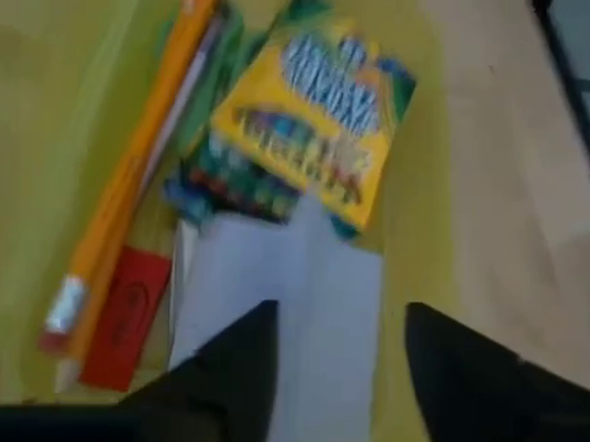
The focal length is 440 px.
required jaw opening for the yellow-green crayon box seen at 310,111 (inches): 2.6
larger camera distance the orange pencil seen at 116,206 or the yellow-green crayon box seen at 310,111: yellow-green crayon box
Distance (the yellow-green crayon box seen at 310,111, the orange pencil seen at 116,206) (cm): 8.2
